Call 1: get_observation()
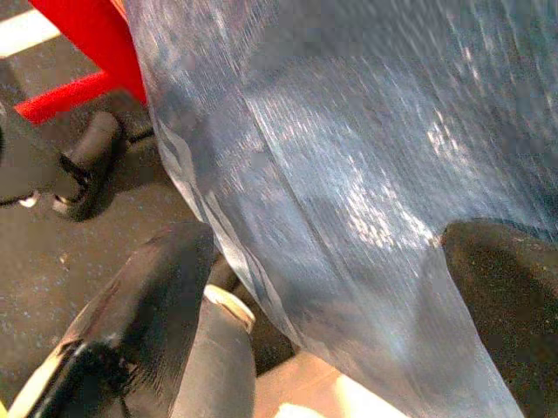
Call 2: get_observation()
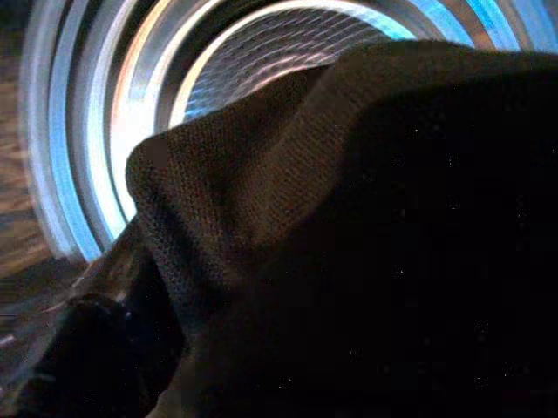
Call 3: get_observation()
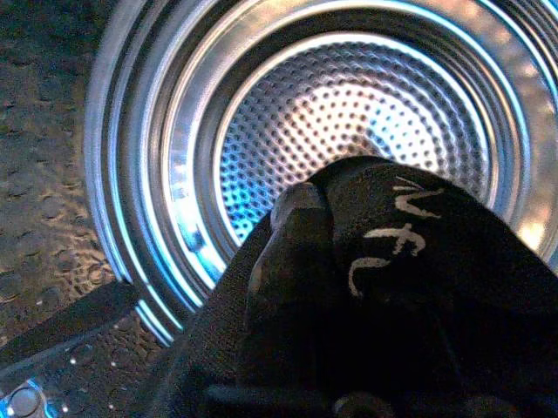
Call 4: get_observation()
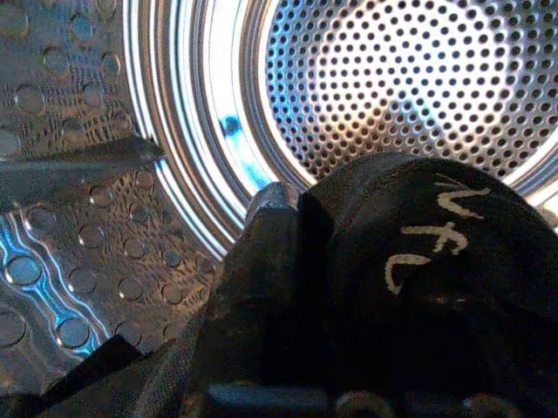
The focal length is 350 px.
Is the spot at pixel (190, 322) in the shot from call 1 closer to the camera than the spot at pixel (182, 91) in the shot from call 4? yep
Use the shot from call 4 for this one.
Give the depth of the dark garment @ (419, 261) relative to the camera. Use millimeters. approx. 68 millimeters
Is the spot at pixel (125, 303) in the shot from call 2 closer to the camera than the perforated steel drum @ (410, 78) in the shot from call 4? yep
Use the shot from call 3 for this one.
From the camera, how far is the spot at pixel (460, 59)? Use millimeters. approx. 356 millimeters
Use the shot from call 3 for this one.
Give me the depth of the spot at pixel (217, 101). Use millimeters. approx. 422 millimeters
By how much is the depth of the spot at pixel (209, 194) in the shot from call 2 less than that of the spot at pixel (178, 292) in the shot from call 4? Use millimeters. 282 millimeters
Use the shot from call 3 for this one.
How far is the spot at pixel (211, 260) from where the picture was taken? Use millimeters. approx. 453 millimeters
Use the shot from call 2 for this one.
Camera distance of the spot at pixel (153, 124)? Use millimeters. approx. 401 millimeters
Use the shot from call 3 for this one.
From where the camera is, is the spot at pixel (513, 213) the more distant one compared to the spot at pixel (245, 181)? nope
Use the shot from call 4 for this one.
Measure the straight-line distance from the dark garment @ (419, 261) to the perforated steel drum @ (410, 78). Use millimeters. approx. 374 millimeters
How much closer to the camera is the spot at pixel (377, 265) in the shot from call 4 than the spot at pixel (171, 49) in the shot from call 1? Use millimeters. 134 millimeters
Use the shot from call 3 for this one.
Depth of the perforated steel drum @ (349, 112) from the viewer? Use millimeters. approx. 412 millimeters
